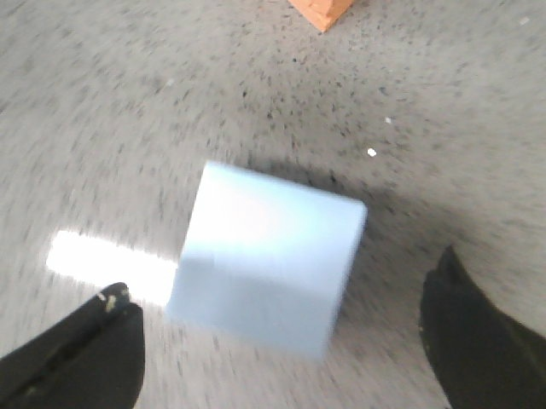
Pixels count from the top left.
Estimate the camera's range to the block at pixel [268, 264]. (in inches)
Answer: The block at pixel [268, 264] sits about 5.7 in away.
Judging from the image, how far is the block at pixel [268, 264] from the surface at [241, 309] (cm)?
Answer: Just about 1.8 cm.
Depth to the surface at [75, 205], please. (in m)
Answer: Somewhere near 0.203 m.
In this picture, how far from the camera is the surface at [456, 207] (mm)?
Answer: It's 207 mm away.
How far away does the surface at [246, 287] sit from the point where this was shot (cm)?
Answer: That's 14.5 cm.
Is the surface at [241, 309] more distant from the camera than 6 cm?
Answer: Yep
